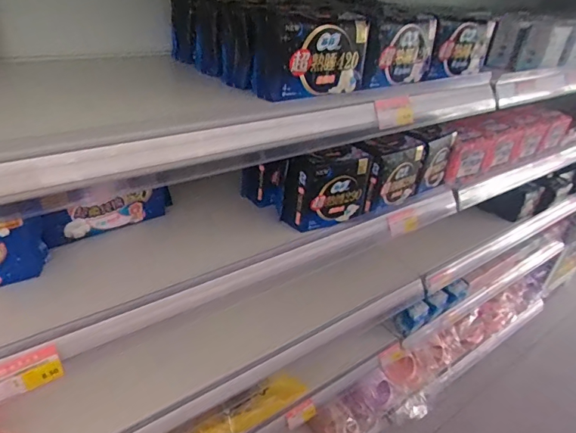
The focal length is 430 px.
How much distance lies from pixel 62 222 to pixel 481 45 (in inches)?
27.12

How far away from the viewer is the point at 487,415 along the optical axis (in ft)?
4.478

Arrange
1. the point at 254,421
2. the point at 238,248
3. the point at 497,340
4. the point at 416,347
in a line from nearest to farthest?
the point at 238,248
the point at 254,421
the point at 416,347
the point at 497,340

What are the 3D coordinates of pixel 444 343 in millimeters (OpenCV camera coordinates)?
(468, 379, 1289)

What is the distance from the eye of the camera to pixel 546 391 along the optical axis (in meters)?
1.538

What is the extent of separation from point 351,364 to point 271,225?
46.3cm

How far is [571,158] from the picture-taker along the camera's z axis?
4.147 ft

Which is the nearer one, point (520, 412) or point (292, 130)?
point (292, 130)

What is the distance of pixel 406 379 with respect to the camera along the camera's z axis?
47.61 inches

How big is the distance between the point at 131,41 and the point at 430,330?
3.451ft

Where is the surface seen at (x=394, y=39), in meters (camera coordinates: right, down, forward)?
(0.143, -0.238, 0.580)

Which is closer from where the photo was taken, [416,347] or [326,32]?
[326,32]

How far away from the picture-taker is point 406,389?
120.6 centimetres

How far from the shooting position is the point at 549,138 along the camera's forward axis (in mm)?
1023

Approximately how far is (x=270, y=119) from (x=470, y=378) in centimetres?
125.0

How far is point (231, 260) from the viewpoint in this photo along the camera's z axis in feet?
2.466

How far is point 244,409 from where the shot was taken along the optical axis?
2.714ft

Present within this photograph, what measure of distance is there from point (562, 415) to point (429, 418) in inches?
22.44

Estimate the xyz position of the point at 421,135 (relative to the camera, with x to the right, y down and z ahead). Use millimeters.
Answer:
(232, -142, 749)

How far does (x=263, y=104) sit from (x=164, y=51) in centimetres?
25.2

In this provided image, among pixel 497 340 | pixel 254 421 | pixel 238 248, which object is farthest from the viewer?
pixel 497 340

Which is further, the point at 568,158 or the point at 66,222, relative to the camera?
the point at 568,158

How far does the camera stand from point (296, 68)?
1.663 feet
